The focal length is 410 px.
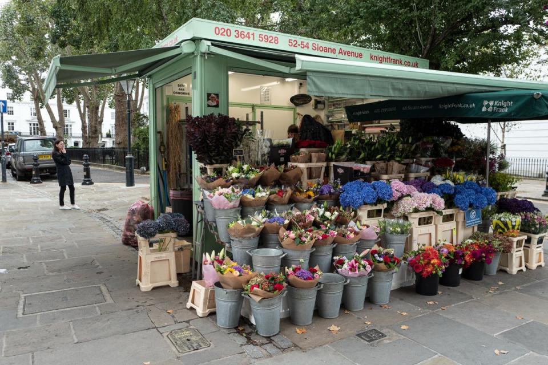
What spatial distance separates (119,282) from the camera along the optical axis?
215 inches

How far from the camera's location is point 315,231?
14.4 feet

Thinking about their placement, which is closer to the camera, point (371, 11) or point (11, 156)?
point (371, 11)

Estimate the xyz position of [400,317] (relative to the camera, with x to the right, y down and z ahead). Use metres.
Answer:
(1.33, 1.43, 4.34)

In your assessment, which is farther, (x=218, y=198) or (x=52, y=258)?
(x=52, y=258)

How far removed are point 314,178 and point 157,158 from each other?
3221 millimetres

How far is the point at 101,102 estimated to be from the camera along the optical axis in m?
39.0

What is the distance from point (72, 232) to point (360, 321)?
21.3 feet

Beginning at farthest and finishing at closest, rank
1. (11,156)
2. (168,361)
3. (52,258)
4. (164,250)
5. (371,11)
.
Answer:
(11,156) → (371,11) → (52,258) → (164,250) → (168,361)

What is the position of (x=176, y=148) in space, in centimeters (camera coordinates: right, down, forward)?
(-192, -66, 806)

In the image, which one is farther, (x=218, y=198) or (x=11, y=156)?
(x=11, y=156)

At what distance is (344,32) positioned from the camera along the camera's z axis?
10695 mm

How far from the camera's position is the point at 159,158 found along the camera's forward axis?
25.6ft

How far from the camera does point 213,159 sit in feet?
17.8

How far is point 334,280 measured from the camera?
4.36 meters

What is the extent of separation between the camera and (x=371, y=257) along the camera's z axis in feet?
15.2

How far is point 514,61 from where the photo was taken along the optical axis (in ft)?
29.8

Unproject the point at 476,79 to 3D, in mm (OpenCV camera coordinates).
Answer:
(2734, -1388, 5551)

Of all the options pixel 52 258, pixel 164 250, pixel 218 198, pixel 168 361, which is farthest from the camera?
pixel 52 258

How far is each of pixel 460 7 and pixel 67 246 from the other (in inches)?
361

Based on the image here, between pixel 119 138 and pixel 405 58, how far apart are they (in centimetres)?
1944

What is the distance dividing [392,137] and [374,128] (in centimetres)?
270

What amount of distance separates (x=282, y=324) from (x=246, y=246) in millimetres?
860
